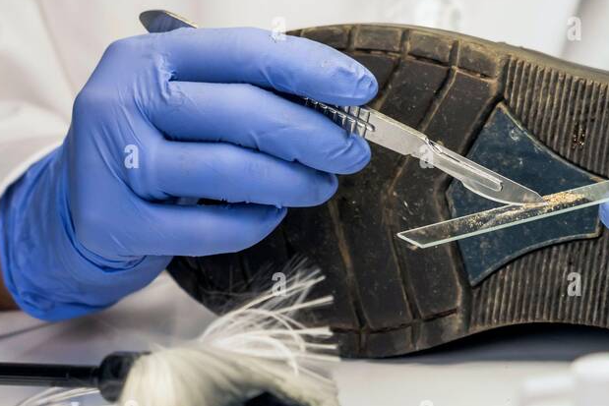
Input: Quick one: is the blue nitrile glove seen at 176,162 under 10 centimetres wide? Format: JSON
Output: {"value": true}
